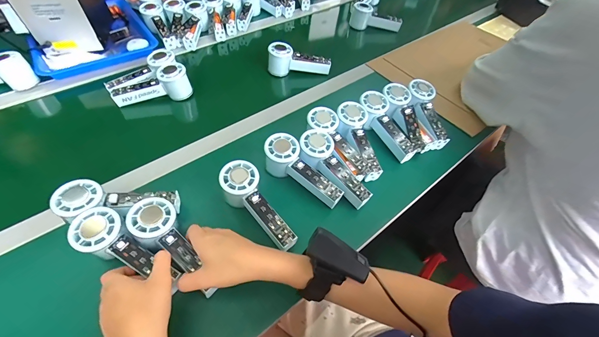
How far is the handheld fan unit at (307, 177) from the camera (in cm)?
46.2
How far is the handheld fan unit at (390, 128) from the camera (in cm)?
53.6
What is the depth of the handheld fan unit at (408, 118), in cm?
54.4
